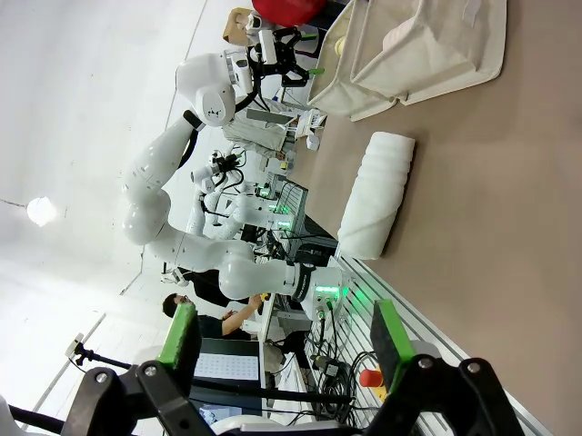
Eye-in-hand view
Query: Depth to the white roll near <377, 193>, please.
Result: Depth: 0.509 meters.
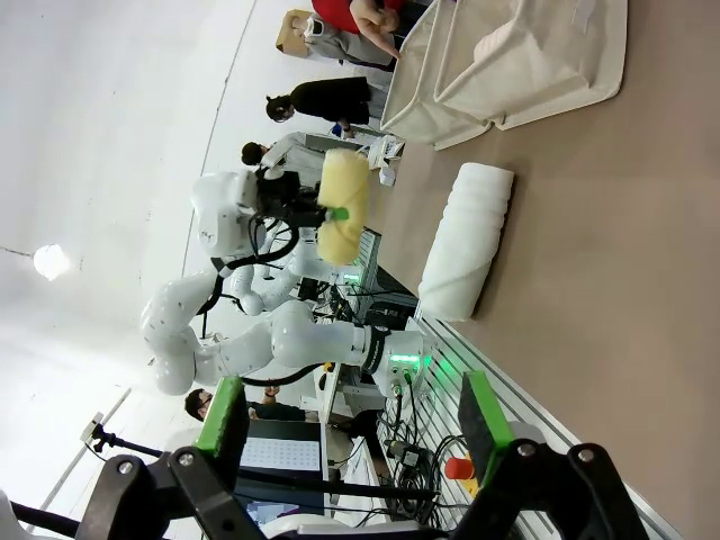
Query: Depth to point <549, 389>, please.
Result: Depth: 0.365 meters.
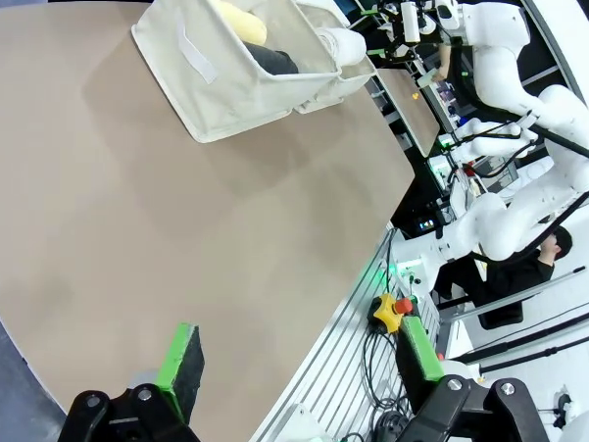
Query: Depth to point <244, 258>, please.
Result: Depth: 0.437 meters.
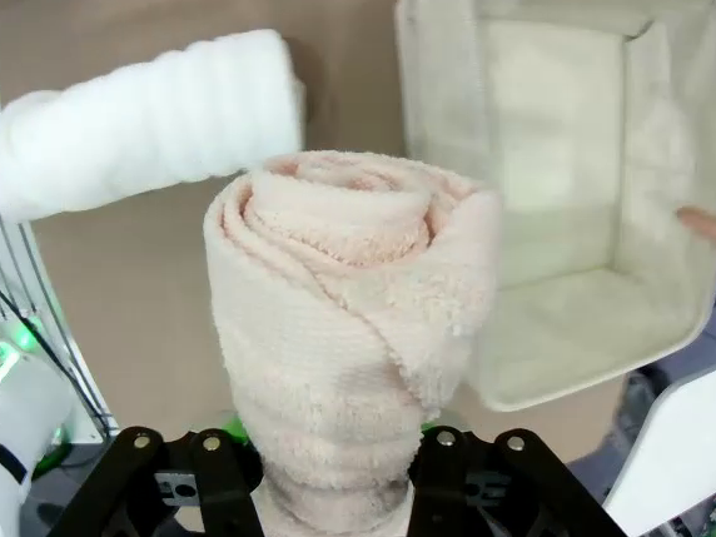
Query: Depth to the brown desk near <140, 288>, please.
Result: Depth: 0.348 meters.
